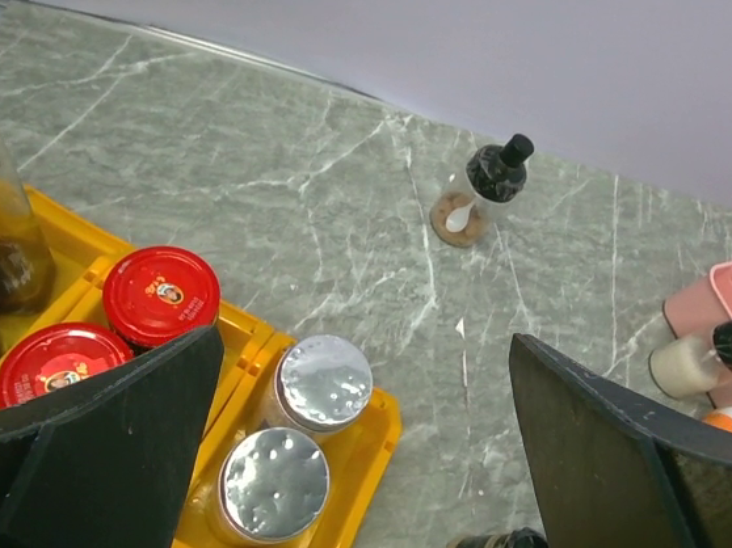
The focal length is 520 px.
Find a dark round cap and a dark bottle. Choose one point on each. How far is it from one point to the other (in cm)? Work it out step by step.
Dark round cap: pixel (520, 147), depth ≈ 48.1 cm
Dark bottle: pixel (482, 192), depth ≈ 50.8 cm
Offset in the image plane ≈ 4.8 cm
Depth offset = 50.8 - 48.1 = 2.7 cm
Distance = √(offset in the image plane² + depth offset²) = √(4.8² + 2.7²) = 5.5 cm
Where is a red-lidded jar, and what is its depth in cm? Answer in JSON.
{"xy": [67, 353], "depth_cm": 27.4}
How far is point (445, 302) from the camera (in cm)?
54.6
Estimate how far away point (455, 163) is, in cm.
64.6
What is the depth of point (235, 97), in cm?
57.1
